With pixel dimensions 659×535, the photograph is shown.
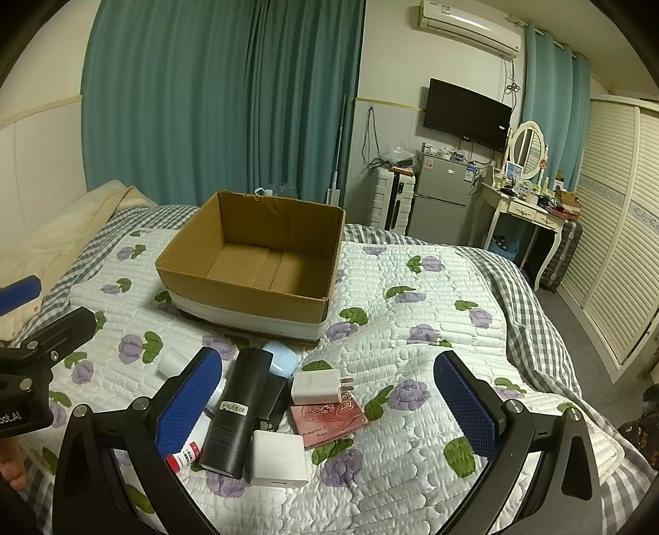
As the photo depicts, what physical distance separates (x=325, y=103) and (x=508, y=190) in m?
1.561

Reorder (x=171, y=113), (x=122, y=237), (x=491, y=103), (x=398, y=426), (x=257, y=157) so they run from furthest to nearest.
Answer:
(x=257, y=157), (x=491, y=103), (x=171, y=113), (x=122, y=237), (x=398, y=426)

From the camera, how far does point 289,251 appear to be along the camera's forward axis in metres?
0.447

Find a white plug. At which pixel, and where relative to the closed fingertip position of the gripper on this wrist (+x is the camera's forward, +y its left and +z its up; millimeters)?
[317,387], offset (125, 13, -82)

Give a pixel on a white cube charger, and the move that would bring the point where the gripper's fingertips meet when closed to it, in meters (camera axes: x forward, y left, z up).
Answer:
(278, 458), offset (0.045, 0.045, -0.120)

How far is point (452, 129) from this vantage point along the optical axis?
155.6 centimetres

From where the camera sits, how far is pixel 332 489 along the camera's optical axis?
166 millimetres

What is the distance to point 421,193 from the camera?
5.181 ft

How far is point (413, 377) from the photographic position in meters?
0.249

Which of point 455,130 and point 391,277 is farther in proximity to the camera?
point 455,130

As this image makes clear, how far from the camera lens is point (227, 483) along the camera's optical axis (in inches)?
6.07

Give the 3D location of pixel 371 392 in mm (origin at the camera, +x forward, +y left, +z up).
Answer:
(259, -47, -129)

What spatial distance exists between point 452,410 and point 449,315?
278 mm

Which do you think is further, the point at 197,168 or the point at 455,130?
the point at 455,130

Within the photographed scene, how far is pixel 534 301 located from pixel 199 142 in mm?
1811

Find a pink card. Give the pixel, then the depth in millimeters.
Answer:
[329, 417], 234 millimeters

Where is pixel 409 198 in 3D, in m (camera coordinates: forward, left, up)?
(1.605, -0.542, 0.524)

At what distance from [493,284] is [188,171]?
1.633 m

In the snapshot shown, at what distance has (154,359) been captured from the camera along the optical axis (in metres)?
0.238

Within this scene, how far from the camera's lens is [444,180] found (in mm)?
1509
